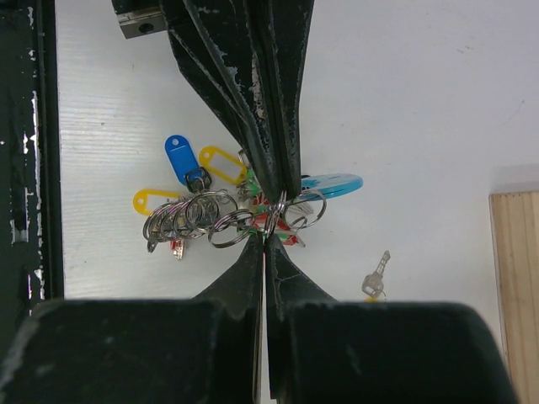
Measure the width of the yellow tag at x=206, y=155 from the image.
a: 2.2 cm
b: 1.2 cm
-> a
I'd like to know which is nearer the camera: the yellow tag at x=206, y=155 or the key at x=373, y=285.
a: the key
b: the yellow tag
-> b
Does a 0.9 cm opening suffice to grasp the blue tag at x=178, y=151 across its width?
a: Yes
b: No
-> b
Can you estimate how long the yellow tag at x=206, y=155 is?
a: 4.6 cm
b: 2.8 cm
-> a
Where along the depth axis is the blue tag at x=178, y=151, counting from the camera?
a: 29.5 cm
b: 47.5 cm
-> a
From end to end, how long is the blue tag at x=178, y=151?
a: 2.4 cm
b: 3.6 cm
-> b
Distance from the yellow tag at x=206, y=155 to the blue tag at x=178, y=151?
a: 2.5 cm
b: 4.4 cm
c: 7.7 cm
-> a
